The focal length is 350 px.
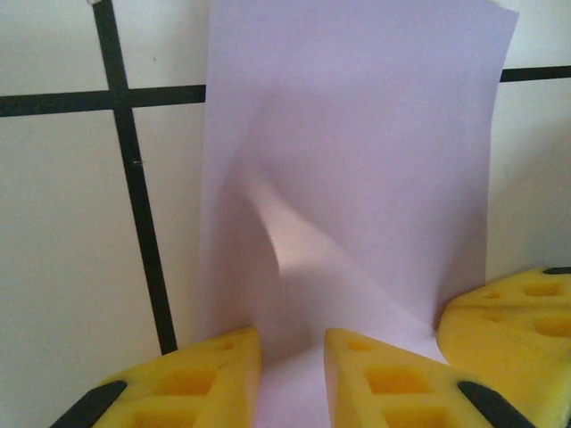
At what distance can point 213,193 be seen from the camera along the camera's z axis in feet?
0.277

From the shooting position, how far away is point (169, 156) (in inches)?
3.15

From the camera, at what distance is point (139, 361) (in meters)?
0.084

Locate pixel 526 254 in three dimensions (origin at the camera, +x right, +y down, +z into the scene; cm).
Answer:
(8.7, 1.4, 12.5)

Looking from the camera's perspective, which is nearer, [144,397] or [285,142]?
[144,397]

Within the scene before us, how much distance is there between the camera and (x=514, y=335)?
0.090m

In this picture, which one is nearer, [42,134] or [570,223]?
[42,134]

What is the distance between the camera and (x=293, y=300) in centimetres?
9.6

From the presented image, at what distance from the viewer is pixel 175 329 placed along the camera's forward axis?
0.086m

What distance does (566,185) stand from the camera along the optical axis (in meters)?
0.127

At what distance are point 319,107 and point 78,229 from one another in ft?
0.209

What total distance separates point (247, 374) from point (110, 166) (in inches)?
2.11

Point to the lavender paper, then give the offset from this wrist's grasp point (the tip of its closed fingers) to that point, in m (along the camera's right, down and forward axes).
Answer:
(358, 134), offset (0.019, -0.056, 0.002)

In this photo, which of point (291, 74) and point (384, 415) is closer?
point (384, 415)

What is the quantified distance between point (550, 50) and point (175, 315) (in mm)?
142

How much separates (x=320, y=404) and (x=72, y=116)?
0.099 meters

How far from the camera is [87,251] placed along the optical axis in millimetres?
77

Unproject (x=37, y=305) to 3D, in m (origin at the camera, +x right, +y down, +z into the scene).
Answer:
(-0.053, 0.019, 0.075)
